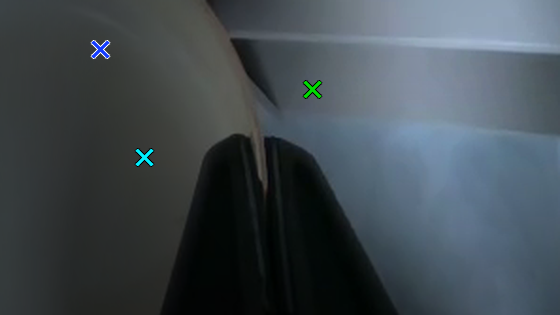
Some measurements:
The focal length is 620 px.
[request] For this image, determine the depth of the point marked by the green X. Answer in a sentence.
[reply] From the lens, the point marked by the green X is about 83.5cm away.
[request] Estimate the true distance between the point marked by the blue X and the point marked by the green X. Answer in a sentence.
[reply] In the real scene, the point marked by the blue X and the point marked by the green X are separated by 67.2cm, point to point.
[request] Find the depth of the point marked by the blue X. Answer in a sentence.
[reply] The camera's distance to the point marked by the blue X comes out to 17.2cm.
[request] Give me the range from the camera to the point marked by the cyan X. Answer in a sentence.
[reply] The point marked by the cyan X sits 17.2cm from the camera.
